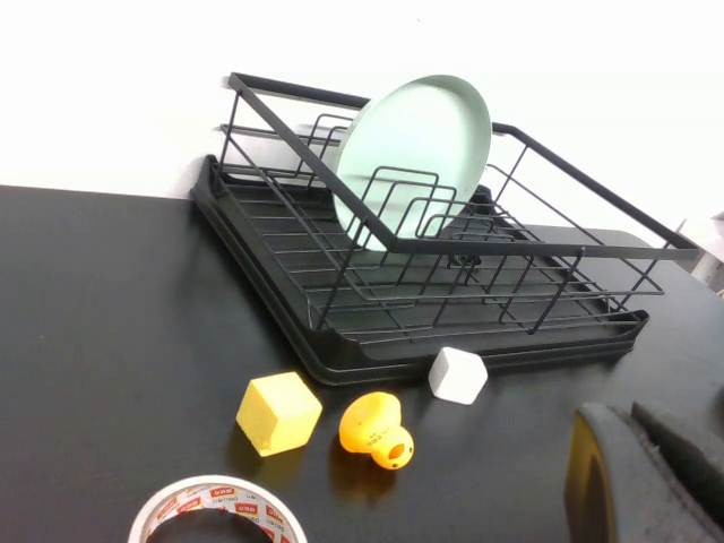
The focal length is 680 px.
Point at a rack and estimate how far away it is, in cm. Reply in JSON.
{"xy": [499, 306], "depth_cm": 72.7}
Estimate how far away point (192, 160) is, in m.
0.69
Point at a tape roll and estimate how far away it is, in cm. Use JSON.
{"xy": [232, 494], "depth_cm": 38.3}
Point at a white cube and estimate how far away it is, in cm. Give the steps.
Position in the image: (458, 373)
Edge pixels: (431, 369), (485, 383)
Size in the image = √((485 − 431)² + (383 − 369)²) = 56 px
True size ≈ 4.5 cm
Depth = focal length × true size / size in the image = 680 × 4.5 / 56 = 54.6 cm
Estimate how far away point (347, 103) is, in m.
0.75
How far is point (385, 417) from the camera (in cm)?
45.0
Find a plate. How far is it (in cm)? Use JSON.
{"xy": [419, 140], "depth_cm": 74.6}
